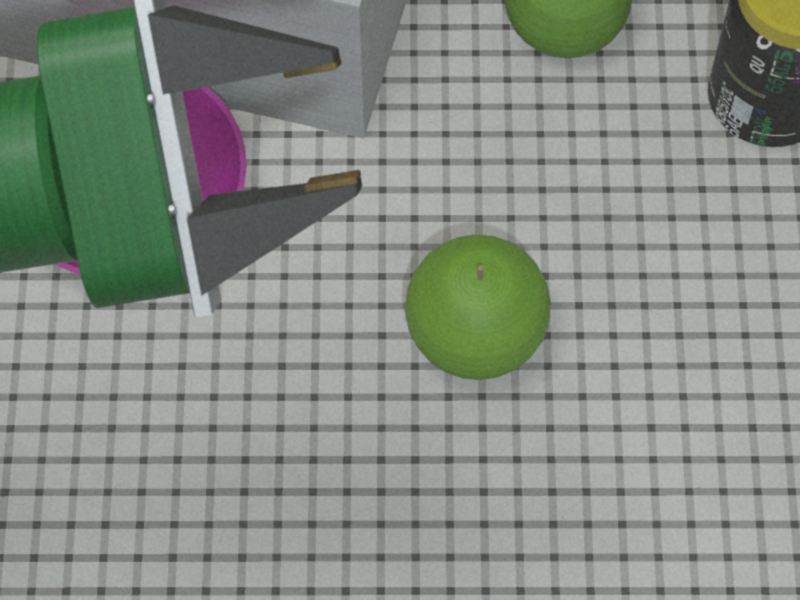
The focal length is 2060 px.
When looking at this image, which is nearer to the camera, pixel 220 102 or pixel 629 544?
pixel 629 544

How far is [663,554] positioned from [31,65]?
0.405 metres

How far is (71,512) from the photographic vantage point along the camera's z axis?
950 mm

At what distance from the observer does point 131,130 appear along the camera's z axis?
2.019 ft

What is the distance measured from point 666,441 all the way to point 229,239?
39.8 cm

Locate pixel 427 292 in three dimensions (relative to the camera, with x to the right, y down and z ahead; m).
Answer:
(0.013, -0.003, 0.937)

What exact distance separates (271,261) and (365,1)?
143 millimetres

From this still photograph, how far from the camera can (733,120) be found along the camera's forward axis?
3.336 feet

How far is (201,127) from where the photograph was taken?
102.0 centimetres

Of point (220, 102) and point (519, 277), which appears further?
point (220, 102)

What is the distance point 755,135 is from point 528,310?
0.549ft

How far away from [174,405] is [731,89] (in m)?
0.309

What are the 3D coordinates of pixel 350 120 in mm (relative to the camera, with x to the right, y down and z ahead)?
(-25, -89, 1020)

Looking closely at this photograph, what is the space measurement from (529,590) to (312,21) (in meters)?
0.278

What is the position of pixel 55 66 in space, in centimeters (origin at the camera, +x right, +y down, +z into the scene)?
(-10.3, -7.0, 61.3)

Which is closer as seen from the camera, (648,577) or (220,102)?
(648,577)

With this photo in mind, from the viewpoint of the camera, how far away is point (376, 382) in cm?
97.7

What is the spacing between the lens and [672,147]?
1.031 meters

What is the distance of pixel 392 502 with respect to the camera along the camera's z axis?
0.952m

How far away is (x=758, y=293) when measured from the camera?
0.996 metres

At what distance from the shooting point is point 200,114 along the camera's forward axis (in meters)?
1.018
